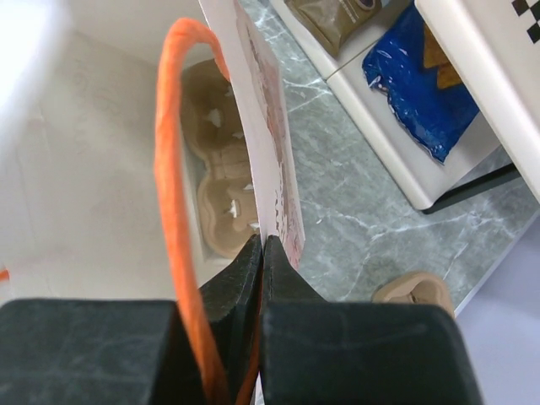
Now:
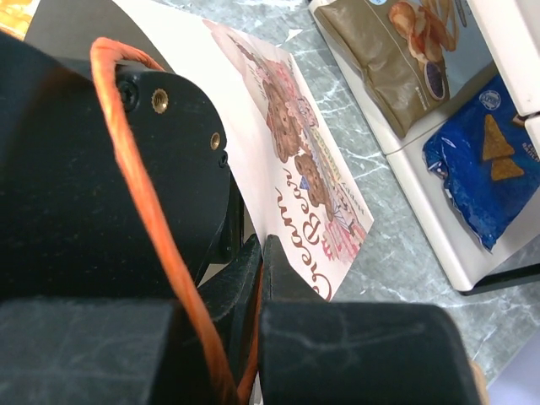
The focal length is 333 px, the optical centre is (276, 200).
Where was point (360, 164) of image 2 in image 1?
[300, 92]
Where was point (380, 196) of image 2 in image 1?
[325, 123]
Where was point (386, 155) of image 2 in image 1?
[326, 80]
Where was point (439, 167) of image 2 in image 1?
[379, 82]
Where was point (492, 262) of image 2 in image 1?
[452, 177]
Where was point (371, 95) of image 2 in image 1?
[297, 16]
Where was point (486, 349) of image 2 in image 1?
[458, 266]
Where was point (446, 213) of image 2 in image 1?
[396, 131]
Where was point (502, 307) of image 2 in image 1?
[472, 223]
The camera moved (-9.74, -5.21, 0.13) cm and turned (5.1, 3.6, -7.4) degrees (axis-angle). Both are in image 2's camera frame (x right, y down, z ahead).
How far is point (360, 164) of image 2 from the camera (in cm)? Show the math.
Same point in image 1: (300, 92)
Lens distortion: small
Corrected for the turn = (300, 92) rotated by (-5.1, -3.6, 7.4) degrees = (290, 127)
Shift in x = 290 − 360 = -70 px
Pixels from centre = 290 − 276 = 14 px
Depth = (focal length × move right − pixels from centre × move ahead) / shift = (333 × (-9.74) − 14 × 0.13) / (-70) = (-3243.42 − 1.82) / (-70) = -3245.24 / (-70) = 46.4 cm
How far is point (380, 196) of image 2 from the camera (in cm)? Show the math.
Same point in image 1: (325, 123)
Lens distortion: small
Corrected for the turn = (325, 123) rotated by (-5.1, -3.6, 7.4) degrees = (311, 159)
Shift in x = 311 − 380 = -69 px
Pixels from centre = 311 − 276 = 35 px
Depth = (focal length × move right − pixels from centre × move ahead) / shift = (333 × (-9.74) − 35 × 0.13) / (-69) = (-3243.42 − 4.55) / (-69) = -3247.97 / (-69) = 47.1 cm
